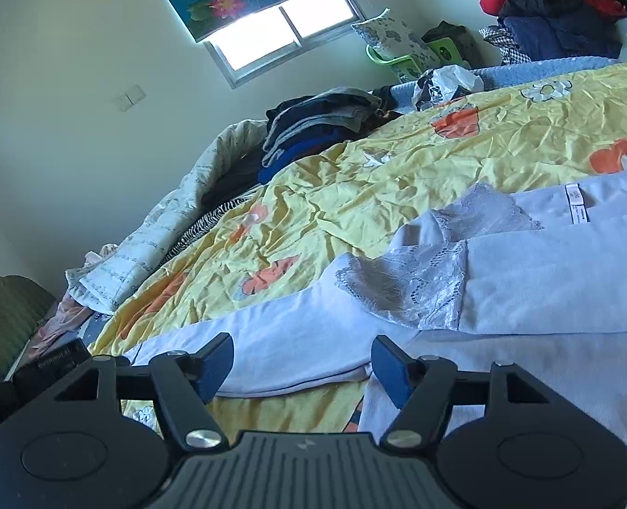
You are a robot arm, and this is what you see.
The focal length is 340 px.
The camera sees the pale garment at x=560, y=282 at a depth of 0.17 meters.
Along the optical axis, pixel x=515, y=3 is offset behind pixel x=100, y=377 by 0.89 meters.
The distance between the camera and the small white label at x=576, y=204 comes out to 0.21 meters.
